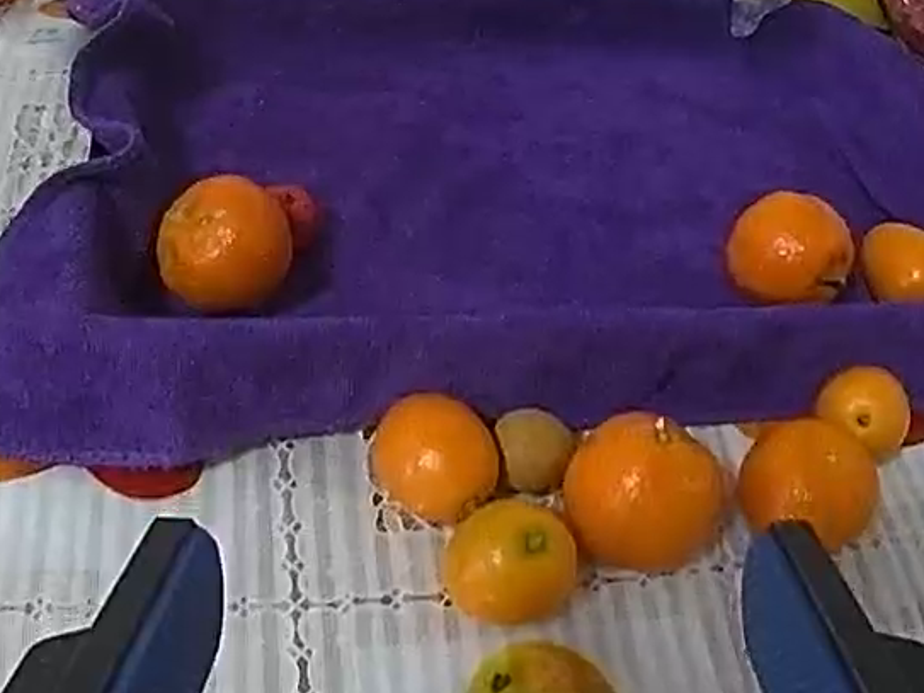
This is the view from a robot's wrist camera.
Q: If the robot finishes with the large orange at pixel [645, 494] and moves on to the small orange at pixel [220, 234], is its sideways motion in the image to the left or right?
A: left
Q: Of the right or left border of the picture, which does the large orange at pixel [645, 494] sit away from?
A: left
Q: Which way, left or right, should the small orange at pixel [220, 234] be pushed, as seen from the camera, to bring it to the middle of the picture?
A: right
